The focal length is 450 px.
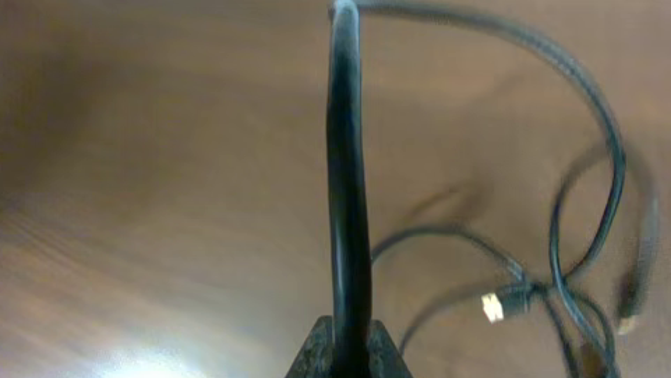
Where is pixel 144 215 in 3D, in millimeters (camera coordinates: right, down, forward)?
(-223, 31, 541)

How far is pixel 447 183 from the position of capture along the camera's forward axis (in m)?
0.415

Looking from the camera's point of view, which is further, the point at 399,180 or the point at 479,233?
the point at 399,180

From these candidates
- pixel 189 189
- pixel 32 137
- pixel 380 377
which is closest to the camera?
pixel 380 377

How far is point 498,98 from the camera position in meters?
0.409

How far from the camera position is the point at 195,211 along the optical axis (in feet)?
1.689

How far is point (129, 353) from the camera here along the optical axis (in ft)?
1.701

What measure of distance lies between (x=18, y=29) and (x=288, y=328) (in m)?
0.616

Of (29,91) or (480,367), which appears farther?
(29,91)

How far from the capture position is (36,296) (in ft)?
1.918

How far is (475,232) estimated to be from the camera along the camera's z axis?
1.310 feet

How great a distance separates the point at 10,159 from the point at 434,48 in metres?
0.596

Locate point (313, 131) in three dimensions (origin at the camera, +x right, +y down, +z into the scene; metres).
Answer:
(-0.023, -0.060, 0.475)

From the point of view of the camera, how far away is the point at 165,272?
20.35 inches

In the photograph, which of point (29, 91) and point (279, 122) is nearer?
point (279, 122)

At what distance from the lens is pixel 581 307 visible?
0.360 meters

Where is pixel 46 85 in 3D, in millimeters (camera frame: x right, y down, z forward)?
(-403, -145, 643)

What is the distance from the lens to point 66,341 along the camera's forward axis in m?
0.555

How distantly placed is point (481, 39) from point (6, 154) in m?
0.650

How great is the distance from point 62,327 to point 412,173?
1.507 ft

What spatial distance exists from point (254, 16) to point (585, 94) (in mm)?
365

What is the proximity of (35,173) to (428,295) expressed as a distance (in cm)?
54.5

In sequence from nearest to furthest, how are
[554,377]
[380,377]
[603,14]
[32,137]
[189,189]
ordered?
[380,377] → [554,377] → [603,14] → [189,189] → [32,137]
